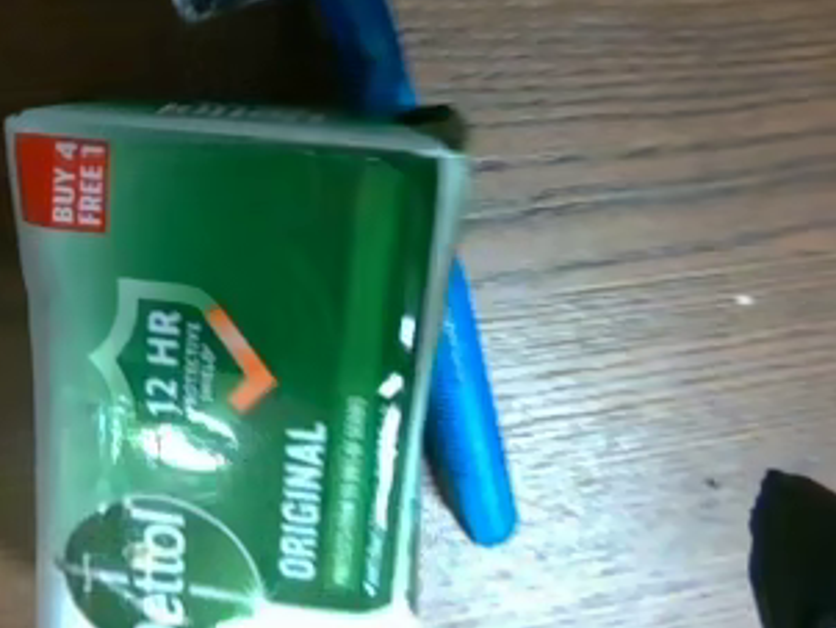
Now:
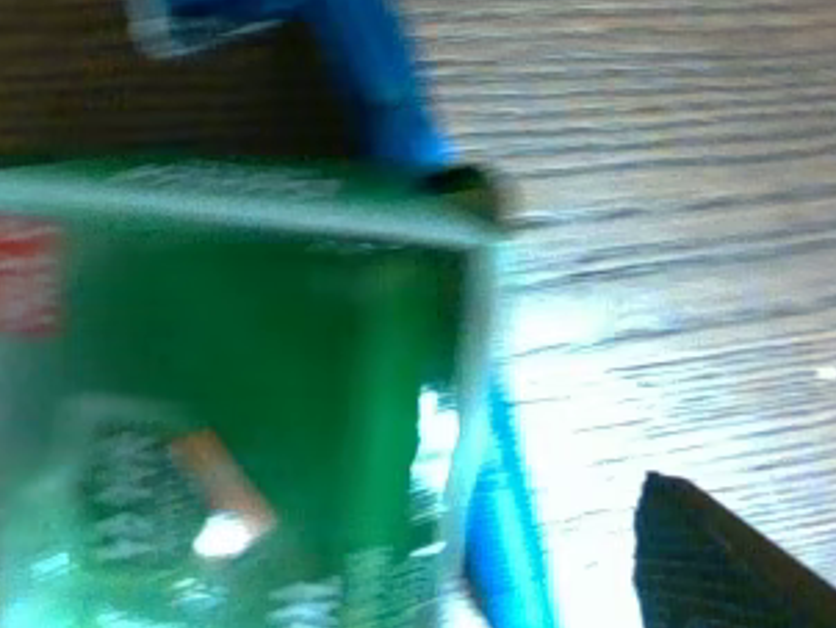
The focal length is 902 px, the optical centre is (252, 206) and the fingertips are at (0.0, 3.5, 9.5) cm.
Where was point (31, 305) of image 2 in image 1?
[91, 208]
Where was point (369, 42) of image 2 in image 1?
[358, 10]
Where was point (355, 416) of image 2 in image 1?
[348, 298]
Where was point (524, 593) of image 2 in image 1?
[482, 480]
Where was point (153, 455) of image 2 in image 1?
[177, 329]
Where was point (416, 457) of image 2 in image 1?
[398, 329]
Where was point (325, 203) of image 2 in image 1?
[328, 127]
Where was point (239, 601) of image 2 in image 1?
[246, 447]
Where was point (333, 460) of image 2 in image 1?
[327, 333]
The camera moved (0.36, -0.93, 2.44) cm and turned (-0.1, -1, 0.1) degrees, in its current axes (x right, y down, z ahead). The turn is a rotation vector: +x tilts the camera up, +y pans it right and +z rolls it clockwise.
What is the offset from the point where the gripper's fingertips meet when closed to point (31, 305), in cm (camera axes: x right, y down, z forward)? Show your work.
Match in image 1: (91, 208)
Lens distortion: small
With the camera's turn undone = (91, 208) rotated by (0.1, 1, -0.1) degrees = (107, 207)
Disparity in y = 207 - 305 = -98 px
Pixels from centre = 207 - 206 = 1 px
Depth = (focal length · move down - pixels from centre · move ahead) / disparity = (902 · (-0.93) - 1 · 2.44) / (-98) = (-838.86 - 2.44) / (-98) = -841.3 / (-98) = 8.6 cm
Right of the camera = (x - centre x) · depth / focal length = (31 - 252) · 8.6 / 902 = -2.1 cm
Down from the camera = (y - centre y) · depth / focal length = (305 - 206) · 8.6 / 902 = 0.9 cm
From the fingertips = (right, down, depth) - fingertips = (-2.1, 0.9, 8.6) - (0.0, 3.5, 9.5) = (-2.1, -2.6, -0.9) cm
Between the fingers? no
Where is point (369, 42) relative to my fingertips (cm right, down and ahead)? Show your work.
Match in image 1: (358, 10)
Lens distortion: small
With the camera's turn undone = (358, 10) rotated by (0.1, 1, -0.1) degrees = (374, 8)
Disparity in y = 8 - 42 = -34 px
Pixels from centre = 8 - 206 = -198 px
Depth = (focal length · move down - pixels from centre · move ahead) / disparity = (902 · (-0.93) - (-198) · 2.44) / (-34) = (-838.86 - (-483.12)) / (-34) = -355.74 / (-34) = 10.5 cm
Right of the camera = (x - centre x) · depth / focal length = (369 - 252) · 10.5 / 902 = 1.4 cm
Down from the camera = (y - centre y) · depth / focal length = (42 - 206) · 10.5 / 902 = -1.9 cm
From the fingertips = (right, down, depth) - fingertips = (1.4, -1.9, 10.5) - (0.0, 3.5, 9.5) = (1.4, -5.4, 1.0) cm
Between the fingers? no
